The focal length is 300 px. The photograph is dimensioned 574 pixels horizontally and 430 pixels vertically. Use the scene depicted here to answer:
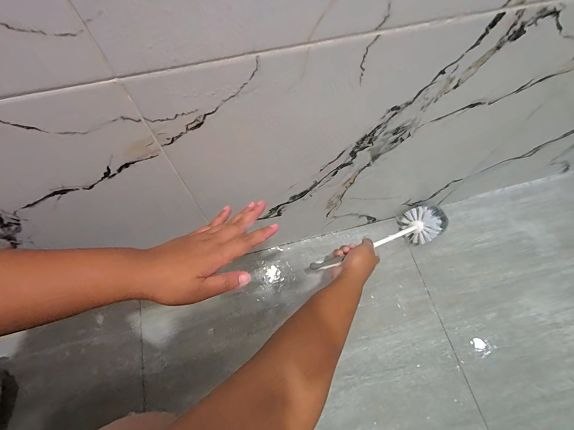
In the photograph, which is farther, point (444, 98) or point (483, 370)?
point (483, 370)

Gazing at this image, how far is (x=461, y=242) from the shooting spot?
675mm

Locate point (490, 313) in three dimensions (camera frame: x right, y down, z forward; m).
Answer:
(0.424, 0.205, 0.618)

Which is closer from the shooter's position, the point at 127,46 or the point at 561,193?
the point at 127,46

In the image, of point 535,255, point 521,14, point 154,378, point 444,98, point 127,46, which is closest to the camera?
point 127,46

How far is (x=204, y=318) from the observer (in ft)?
2.019

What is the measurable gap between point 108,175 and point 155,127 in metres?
0.091

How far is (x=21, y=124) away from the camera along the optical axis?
24.4 cm

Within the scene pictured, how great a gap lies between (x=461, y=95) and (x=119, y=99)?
1.211ft

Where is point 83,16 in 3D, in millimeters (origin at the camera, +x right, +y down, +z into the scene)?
(-129, -126, 188)

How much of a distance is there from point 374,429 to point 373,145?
19.48 inches

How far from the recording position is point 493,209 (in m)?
0.708

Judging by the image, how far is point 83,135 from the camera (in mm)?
269

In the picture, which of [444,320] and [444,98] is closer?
[444,98]

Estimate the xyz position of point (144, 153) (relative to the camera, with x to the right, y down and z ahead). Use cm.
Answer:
(-14.8, -6.4, 30.9)

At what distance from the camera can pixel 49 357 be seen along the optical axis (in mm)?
597

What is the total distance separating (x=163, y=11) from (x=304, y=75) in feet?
0.402

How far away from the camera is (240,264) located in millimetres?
662

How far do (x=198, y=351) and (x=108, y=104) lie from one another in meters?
0.500

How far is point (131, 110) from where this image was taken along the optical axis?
0.259 meters

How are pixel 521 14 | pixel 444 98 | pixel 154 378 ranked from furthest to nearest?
pixel 154 378 → pixel 444 98 → pixel 521 14

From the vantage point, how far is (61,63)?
0.210 metres

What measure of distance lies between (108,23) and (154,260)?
0.665 ft
